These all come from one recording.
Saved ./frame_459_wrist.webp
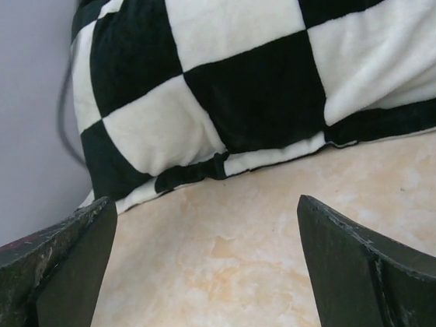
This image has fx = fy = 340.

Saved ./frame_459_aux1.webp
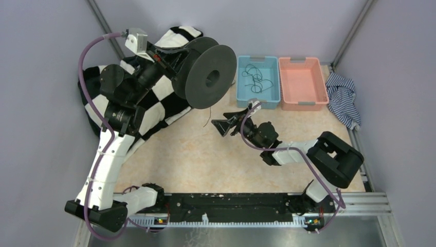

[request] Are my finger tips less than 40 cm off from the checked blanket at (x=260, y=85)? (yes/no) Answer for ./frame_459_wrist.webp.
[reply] yes
